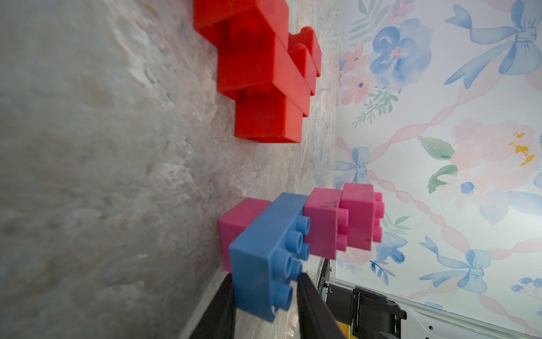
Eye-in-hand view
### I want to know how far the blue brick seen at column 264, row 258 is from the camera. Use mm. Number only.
71

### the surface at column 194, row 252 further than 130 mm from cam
no

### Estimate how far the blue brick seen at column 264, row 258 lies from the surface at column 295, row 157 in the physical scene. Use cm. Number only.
14

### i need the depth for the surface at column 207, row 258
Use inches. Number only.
4

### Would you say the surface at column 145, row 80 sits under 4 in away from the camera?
yes

